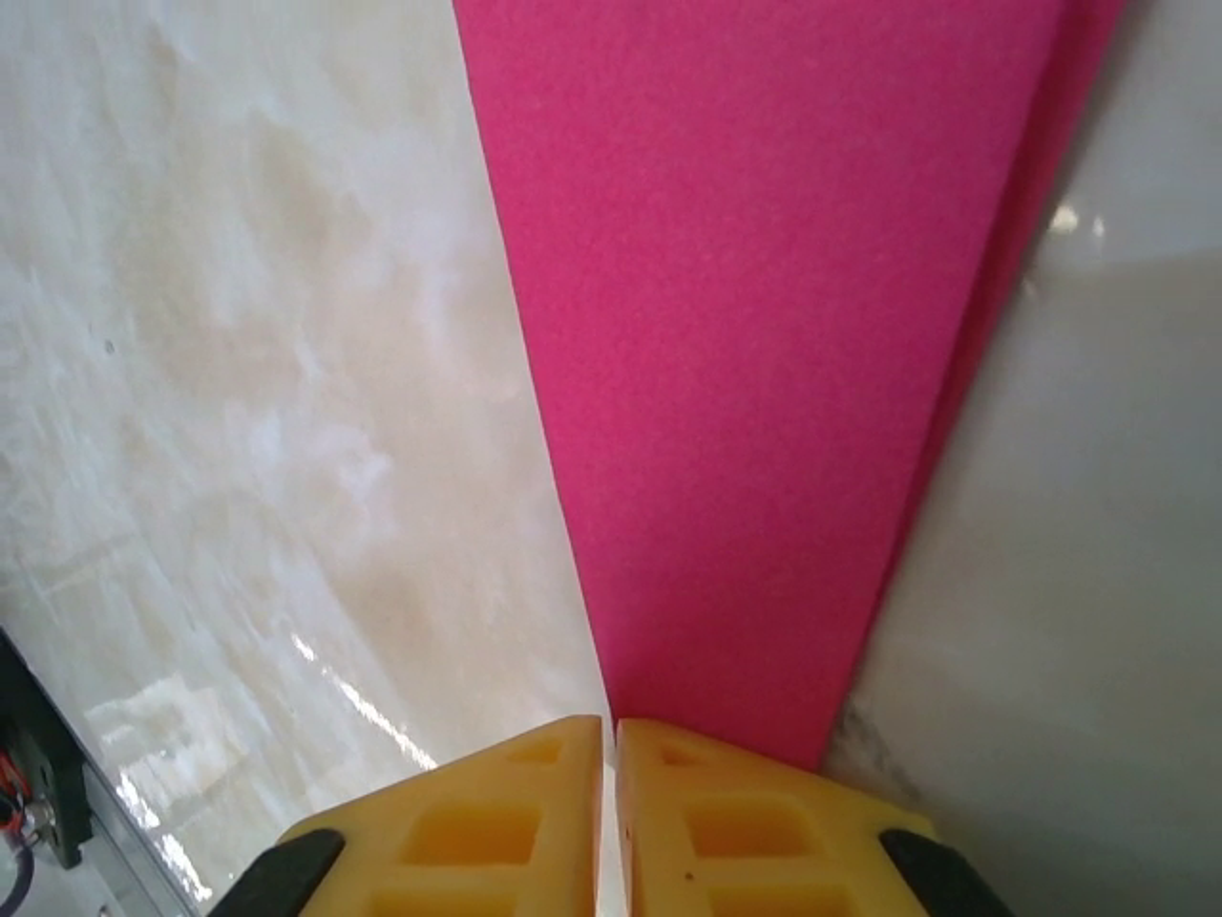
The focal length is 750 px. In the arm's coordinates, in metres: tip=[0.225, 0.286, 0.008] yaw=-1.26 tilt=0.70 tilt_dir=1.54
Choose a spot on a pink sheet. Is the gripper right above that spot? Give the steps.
Pink sheet: at (753, 191)
Spot straight below the gripper: (616, 750)
Offset right in the image: about 0.017 m
Offset up in the image: about 0.064 m
Image right, in the arm's axes = (cos(yaw), sin(yaw)) = (cos(-1.26), sin(-1.26)) = (0.306, -0.952)
Image up, in the arm's axes = (-sin(yaw), cos(yaw)) = (0.952, 0.306)
Move = offset right * image right + offset up * image up = 0.017 * (0.306, -0.952) + 0.064 * (0.952, 0.306) = (0.066, 0.003) m
Target = tip + move = (0.225, 0.286) + (0.066, 0.003) = (0.291, 0.289) m
Distance to move = sqrt(0.066^2 + 0.003^2) = 0.066 m
Lined up (within 0.02 m)? 0.066 >= 0.02, so no
